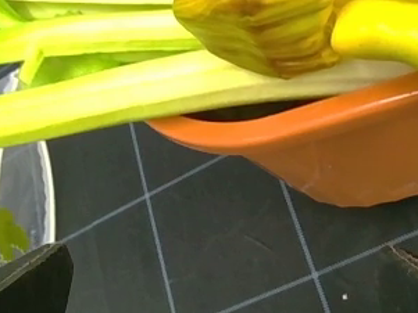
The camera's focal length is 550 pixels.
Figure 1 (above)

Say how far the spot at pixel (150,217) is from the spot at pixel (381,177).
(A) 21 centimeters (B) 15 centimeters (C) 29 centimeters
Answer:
(A) 21 centimeters
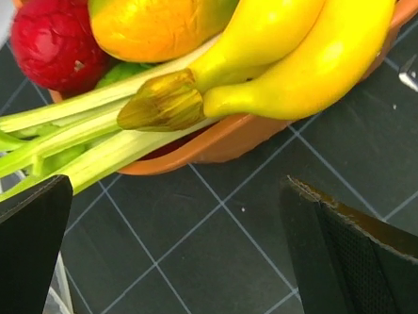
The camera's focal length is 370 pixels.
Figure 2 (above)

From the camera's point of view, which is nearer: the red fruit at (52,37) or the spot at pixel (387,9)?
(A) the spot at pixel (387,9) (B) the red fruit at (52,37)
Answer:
(A) the spot at pixel (387,9)
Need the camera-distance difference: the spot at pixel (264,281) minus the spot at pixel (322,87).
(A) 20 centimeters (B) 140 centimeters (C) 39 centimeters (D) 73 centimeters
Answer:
(A) 20 centimeters
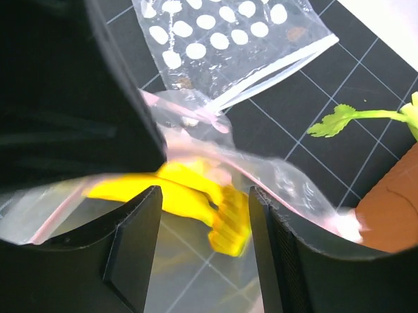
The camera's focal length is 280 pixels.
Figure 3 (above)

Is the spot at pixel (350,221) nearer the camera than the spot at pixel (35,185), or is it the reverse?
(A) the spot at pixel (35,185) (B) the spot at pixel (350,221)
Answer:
(A) the spot at pixel (35,185)
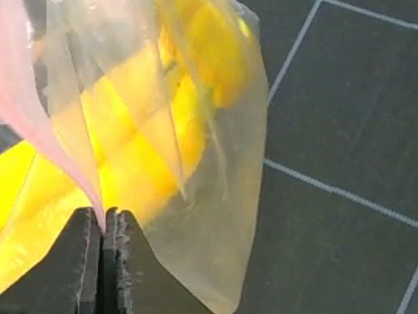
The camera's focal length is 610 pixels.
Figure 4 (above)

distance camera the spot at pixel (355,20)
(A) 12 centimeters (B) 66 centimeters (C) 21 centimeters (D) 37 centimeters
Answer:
(D) 37 centimeters
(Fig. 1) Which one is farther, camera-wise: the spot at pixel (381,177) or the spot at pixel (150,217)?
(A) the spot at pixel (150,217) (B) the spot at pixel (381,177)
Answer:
(A) the spot at pixel (150,217)
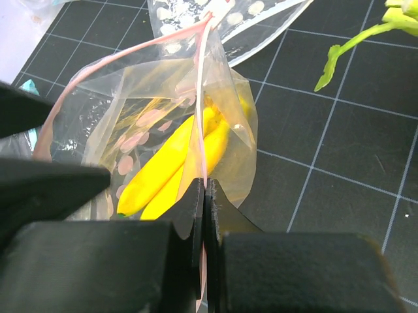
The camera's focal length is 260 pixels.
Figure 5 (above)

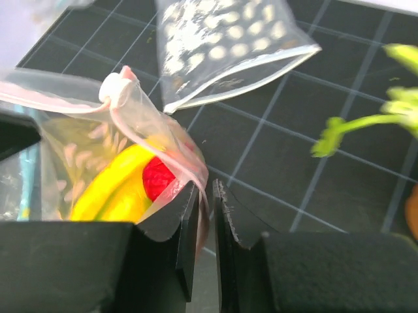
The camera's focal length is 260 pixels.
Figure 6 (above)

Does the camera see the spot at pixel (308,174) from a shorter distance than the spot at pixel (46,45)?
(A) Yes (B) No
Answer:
(A) Yes
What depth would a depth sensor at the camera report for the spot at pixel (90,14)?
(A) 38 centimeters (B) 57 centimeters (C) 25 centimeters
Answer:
(B) 57 centimeters
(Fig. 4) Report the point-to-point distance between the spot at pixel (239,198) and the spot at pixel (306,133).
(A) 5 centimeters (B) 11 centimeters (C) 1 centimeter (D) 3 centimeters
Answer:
(A) 5 centimeters
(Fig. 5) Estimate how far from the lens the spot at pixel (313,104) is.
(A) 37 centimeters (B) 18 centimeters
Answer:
(A) 37 centimeters
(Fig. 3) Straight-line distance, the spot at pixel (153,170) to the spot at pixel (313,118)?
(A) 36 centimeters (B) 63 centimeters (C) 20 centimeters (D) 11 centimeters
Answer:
(A) 36 centimeters
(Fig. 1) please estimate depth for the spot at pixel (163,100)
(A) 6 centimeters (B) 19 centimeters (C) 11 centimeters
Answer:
(B) 19 centimeters
